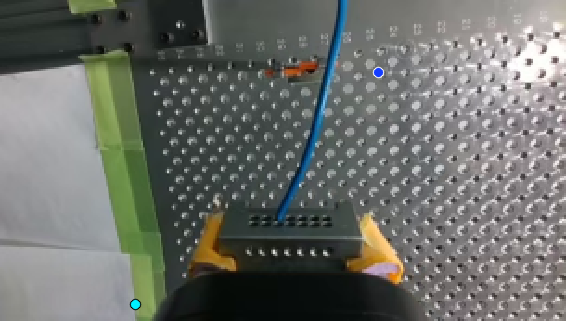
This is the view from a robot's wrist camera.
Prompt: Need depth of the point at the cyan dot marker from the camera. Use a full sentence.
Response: The camera's distance to the point at the cyan dot marker comes out to 47.6 cm.

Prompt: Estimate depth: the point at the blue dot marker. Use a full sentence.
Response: The camera's distance to the point at the blue dot marker comes out to 36.5 cm.

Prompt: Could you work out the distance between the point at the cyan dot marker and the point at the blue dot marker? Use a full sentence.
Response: The actual distance between the point at the cyan dot marker and the point at the blue dot marker is close to 37.5 cm.

